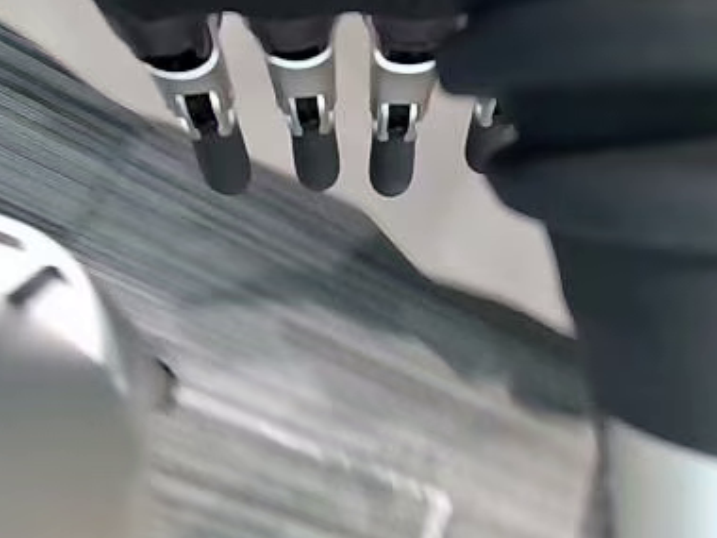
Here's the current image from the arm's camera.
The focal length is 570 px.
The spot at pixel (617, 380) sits 8 centimeters from the camera.
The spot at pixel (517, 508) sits 76 centimeters from the camera.
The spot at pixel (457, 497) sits 74 centimeters from the camera.
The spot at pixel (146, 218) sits 65 centimeters from the camera.
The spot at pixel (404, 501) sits 72 centimeters from the camera.
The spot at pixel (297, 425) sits 69 centimeters from the camera.
